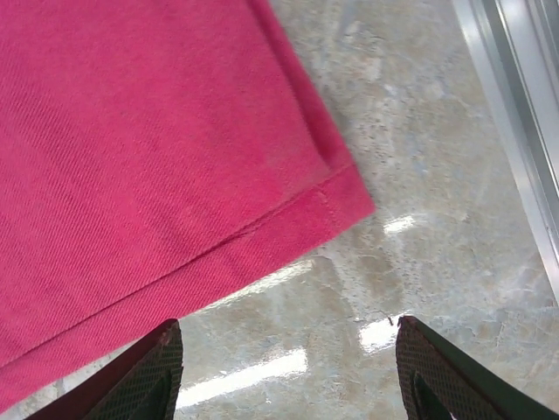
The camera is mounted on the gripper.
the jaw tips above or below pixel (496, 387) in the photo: above
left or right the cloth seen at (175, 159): left
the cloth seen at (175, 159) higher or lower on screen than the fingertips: higher
